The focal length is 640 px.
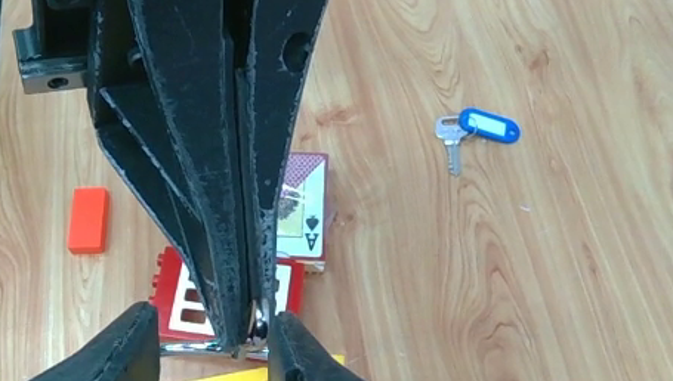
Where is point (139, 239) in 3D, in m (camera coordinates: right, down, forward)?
(-0.147, 0.037, 0.457)

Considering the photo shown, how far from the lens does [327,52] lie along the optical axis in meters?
0.562

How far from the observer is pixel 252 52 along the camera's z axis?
13.9 centimetres

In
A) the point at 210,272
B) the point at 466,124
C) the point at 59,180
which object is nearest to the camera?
the point at 210,272

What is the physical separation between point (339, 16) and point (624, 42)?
24.1 cm

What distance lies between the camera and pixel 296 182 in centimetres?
47.0

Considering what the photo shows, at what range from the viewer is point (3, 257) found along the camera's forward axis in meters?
0.440

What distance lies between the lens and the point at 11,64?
1.748 ft

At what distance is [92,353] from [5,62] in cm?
51.5

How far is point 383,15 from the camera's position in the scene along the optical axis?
23.15 inches

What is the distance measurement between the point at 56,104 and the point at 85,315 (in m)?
0.194

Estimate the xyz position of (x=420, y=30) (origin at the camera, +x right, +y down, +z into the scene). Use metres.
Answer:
(0.070, -0.138, 0.582)

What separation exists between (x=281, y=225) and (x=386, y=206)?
0.086m

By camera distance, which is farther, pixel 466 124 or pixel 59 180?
pixel 466 124

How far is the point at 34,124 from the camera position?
0.501 meters

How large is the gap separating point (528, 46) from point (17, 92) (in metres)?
0.439

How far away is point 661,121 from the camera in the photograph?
0.550 meters

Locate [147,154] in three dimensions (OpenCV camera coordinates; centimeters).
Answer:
(-5.1, -1.0, 16.5)

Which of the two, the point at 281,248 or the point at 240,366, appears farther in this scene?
the point at 281,248

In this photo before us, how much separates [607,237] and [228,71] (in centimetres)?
41.9

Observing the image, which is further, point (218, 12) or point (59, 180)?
point (59, 180)

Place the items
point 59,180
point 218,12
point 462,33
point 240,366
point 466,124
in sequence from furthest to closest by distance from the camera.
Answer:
point 462,33 → point 466,124 → point 59,180 → point 240,366 → point 218,12

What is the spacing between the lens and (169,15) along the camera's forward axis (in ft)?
0.410
